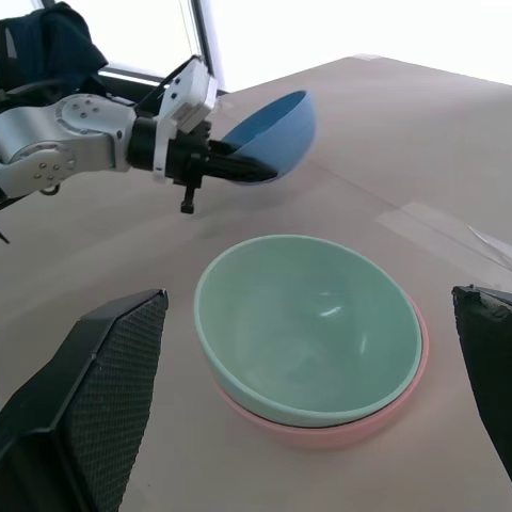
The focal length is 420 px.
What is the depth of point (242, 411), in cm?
22.5
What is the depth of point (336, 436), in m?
0.231
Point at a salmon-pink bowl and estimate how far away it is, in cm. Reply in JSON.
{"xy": [404, 395], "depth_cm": 22.2}
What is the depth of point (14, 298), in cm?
39.2
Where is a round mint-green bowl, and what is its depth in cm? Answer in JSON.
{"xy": [304, 320], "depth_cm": 29.0}
